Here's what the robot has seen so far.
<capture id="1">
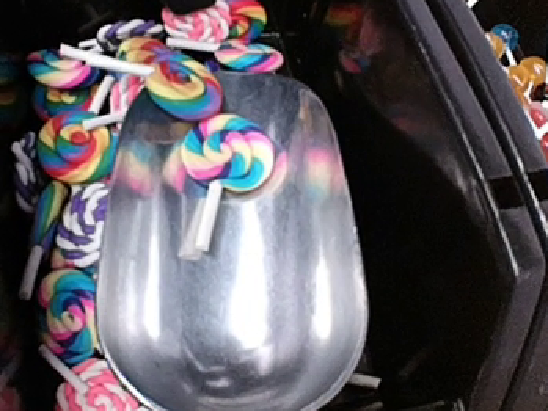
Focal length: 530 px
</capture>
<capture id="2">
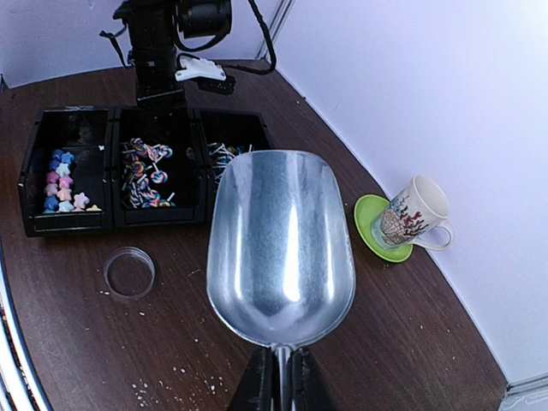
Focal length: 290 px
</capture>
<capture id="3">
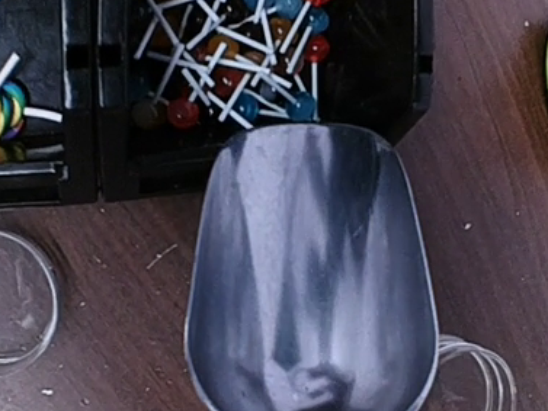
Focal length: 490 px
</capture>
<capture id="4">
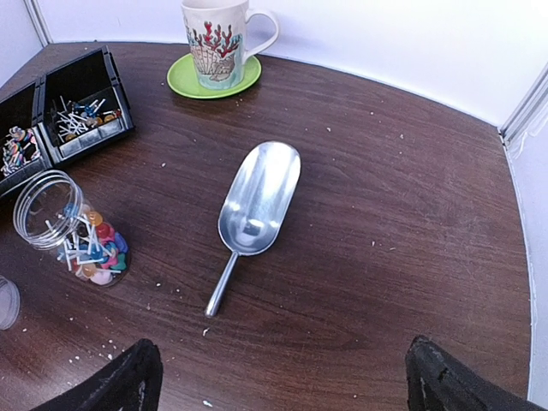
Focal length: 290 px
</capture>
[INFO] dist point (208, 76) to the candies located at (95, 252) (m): 0.293
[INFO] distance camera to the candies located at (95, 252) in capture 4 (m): 0.220
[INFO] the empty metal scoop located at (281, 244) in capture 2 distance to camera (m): 0.128
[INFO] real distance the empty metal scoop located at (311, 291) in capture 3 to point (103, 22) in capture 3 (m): 0.098
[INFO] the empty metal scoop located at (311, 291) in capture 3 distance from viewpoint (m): 0.128
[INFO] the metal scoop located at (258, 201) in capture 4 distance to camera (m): 0.271
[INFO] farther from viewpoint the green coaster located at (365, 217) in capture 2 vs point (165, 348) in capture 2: green coaster located at (365, 217) in capture 2
